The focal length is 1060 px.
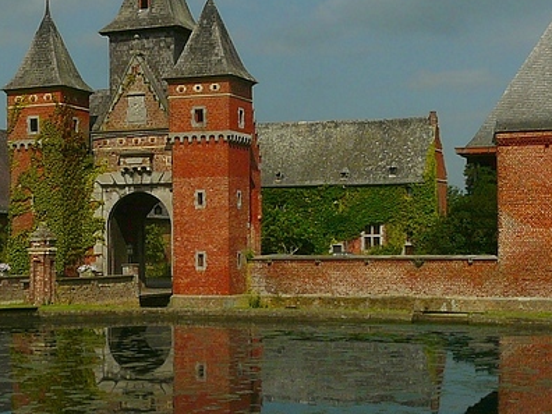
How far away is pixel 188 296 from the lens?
3153 centimetres

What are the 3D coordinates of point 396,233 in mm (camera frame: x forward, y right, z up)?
(40922, 4496, -1026)

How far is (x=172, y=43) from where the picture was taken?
3557 centimetres

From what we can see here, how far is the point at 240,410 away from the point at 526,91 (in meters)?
20.6

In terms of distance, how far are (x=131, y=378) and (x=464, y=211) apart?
66.5 feet

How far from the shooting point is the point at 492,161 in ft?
121

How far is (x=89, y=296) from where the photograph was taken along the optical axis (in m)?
30.5

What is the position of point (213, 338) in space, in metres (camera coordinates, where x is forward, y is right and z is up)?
(21.78, -1.28, -2.71)

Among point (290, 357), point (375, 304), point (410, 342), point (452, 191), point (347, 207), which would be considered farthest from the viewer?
point (452, 191)

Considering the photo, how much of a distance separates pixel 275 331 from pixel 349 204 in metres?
17.9

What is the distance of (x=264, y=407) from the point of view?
486 inches

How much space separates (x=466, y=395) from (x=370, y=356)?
4870 millimetres

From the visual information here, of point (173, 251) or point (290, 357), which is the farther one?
point (173, 251)

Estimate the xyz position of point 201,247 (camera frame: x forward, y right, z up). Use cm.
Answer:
(3189, -225, -122)

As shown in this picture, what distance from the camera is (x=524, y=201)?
98.1 ft

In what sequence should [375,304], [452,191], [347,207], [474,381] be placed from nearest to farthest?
1. [474,381]
2. [375,304]
3. [347,207]
4. [452,191]

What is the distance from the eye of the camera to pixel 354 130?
4365 cm

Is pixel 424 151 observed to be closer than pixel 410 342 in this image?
No

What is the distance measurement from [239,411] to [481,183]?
23252 mm

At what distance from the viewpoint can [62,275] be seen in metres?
33.9

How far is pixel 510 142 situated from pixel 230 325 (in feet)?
32.1

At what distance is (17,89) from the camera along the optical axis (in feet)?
112
